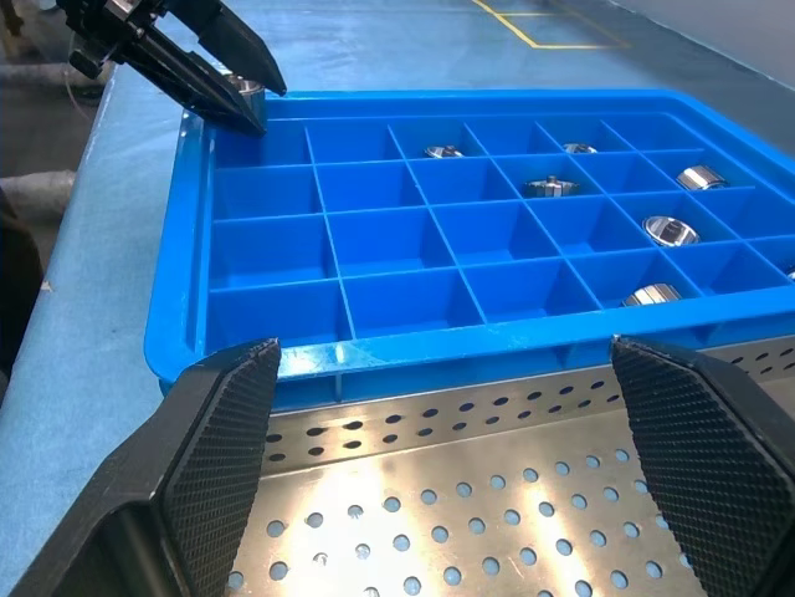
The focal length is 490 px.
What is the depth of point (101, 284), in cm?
27.4
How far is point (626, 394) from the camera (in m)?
0.10
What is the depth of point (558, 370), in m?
0.20
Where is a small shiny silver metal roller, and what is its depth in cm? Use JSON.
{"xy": [658, 291], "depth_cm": 25.5}
